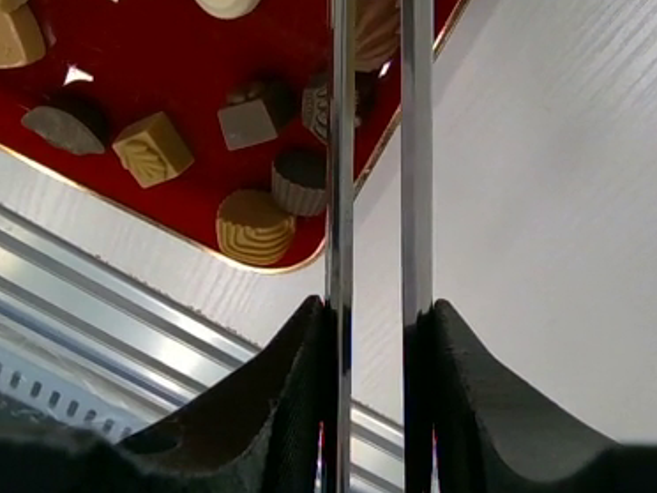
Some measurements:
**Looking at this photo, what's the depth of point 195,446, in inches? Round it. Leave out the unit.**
3

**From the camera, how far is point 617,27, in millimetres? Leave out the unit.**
207

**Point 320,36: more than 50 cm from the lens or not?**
No

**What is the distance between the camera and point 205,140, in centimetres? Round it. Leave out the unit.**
27

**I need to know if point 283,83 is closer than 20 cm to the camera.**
No

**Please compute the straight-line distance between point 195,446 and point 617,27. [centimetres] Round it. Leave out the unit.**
19

